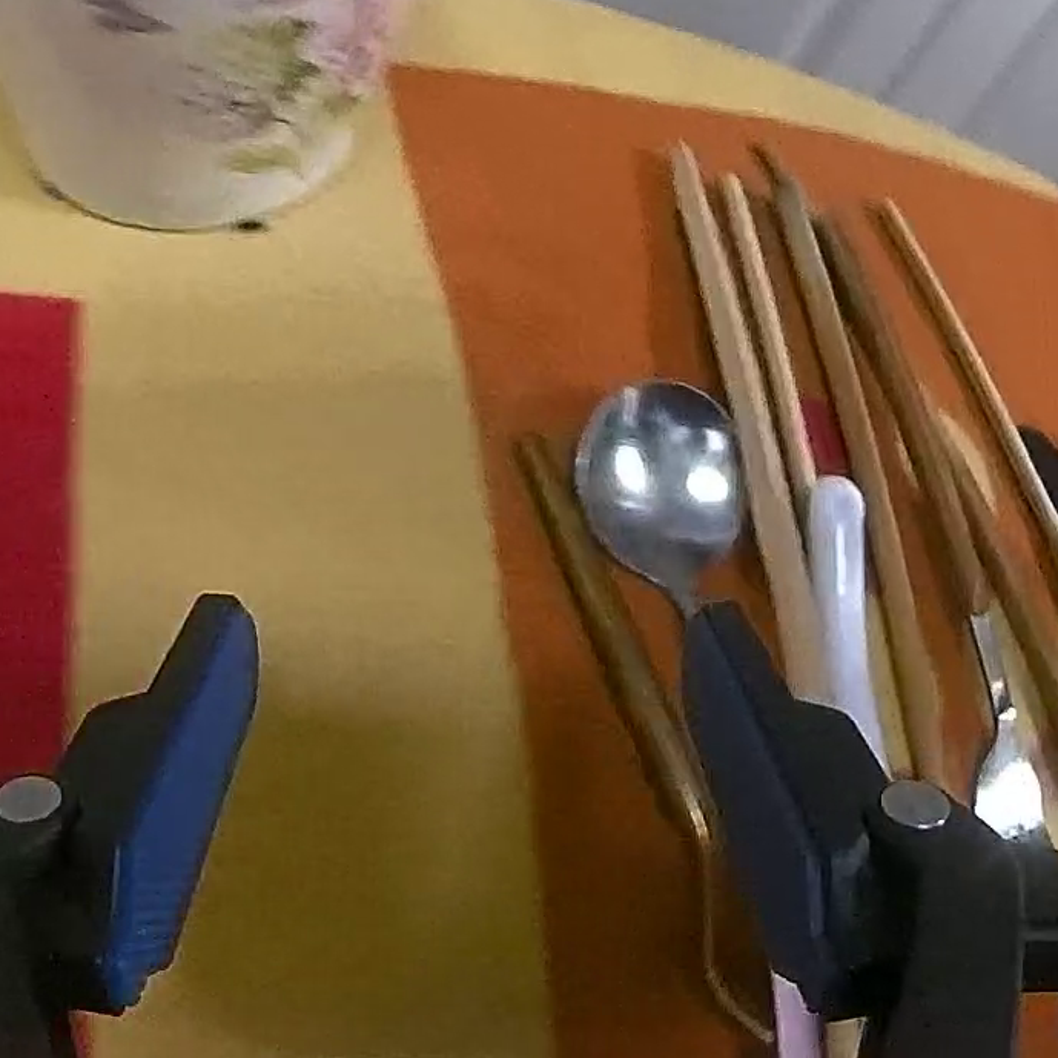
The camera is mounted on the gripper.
Turn this picture through a half turn: is the floral utensil holder near (212, 8) then on the left or right of it?
=> right
Because of the floral utensil holder near (212, 8), which side of the frame is the risky lane, right or left?
=> left
